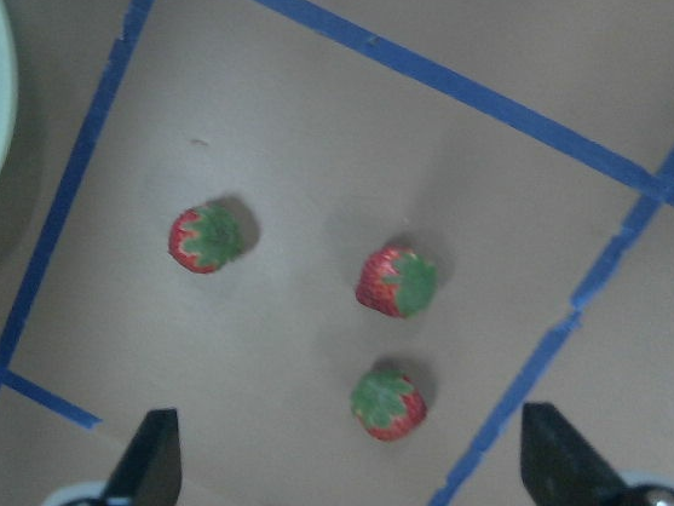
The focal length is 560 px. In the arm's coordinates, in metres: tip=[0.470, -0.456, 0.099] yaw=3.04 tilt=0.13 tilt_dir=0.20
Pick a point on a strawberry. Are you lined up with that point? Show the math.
Strawberry: pixel (397, 282)
Spot straight below the gripper: (359, 306)
Gap right in the picture ~ 0.016 m
Gap up in the picture ~ 0.020 m
Picture right, in the arm's axes = (cos(yaw), sin(yaw)) = (cos(3.04), sin(3.04)) = (-0.995, 0.101)
Picture up, in the arm's axes = (-sin(yaw), cos(yaw)) = (-0.101, -0.995)
Move = gap right * picture right + gap up * picture up = 0.016 * (-0.995, 0.101) + 0.020 * (-0.101, -0.995) = (-0.018, -0.018) m
New position = tip + move = (0.470, -0.456) + (-0.018, -0.018) = (0.452, -0.474) m
Distance to move = sqrt((-0.018)**2 + (-0.018)**2) = 0.025 m
Lined up (within 0.02 m)? 0.025 >= 0.02, so no
